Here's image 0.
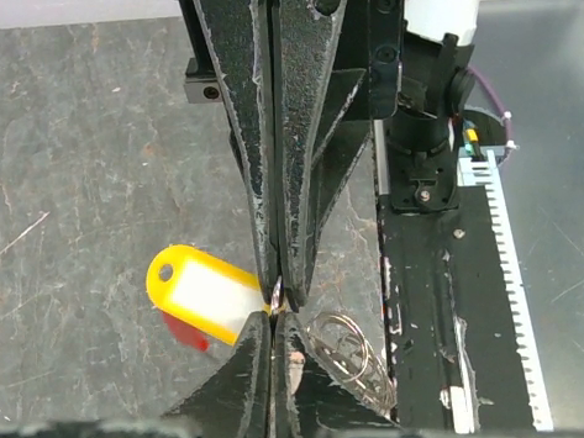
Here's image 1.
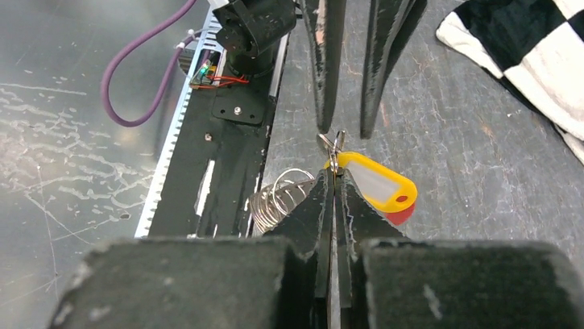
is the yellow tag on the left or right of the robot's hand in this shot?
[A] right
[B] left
[A] right
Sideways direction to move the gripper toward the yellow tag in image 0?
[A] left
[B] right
[A] left
